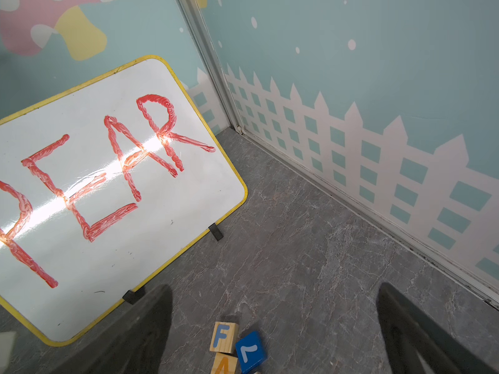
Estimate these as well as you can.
Prompt: On the wrist camera, does the arm need to shift up or down to be pointed dead at the block at (224, 337)?
Response: down

Prompt: How far to the left or right of where the gripper is pointing is the whiteboard at (156, 222)?
Response: 7.9 in left

Prompt: fingertips to the whiteboard at (156, 222), forward component along the approach axis only?
Response: 8.6 in

Prompt: How far left or right of the fingertips is the block at (224, 337)?
Response: 2.6 in left

Prompt: From the camera, how far is the block at (224, 337)?
Response: 10.8 in

